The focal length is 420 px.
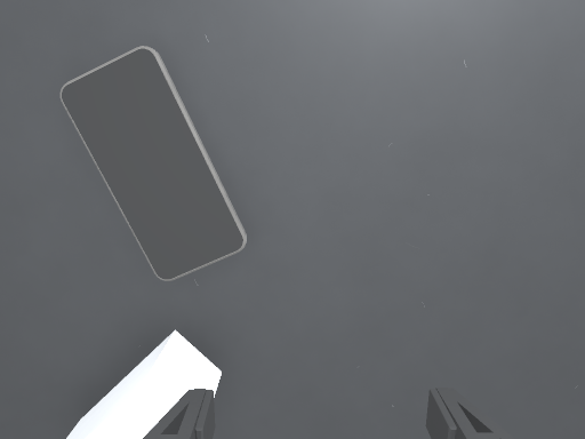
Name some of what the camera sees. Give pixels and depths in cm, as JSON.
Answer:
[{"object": "phone", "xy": [154, 164], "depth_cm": 29.2}, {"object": "block", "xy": [149, 392], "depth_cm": 25.7}]

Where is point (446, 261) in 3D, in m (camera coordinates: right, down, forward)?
(0.115, 0.031, 0.312)

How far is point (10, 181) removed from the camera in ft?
0.999

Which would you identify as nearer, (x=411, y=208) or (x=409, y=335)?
(x=411, y=208)

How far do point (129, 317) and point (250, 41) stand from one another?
0.225 metres

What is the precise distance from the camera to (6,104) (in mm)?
292

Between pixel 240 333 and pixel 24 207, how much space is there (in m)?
0.187

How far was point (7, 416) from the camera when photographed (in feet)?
1.142

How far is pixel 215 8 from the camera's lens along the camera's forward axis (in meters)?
0.277

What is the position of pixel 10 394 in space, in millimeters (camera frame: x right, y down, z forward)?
(-233, 145, 344)

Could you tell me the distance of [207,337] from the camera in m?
0.329

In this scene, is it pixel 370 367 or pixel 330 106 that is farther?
pixel 370 367

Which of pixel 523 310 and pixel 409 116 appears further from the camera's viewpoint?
pixel 523 310

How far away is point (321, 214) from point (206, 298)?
4.37 inches

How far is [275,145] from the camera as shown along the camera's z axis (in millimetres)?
296

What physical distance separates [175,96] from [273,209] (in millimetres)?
103

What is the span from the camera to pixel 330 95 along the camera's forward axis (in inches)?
11.31

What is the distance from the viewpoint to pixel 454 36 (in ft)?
0.911
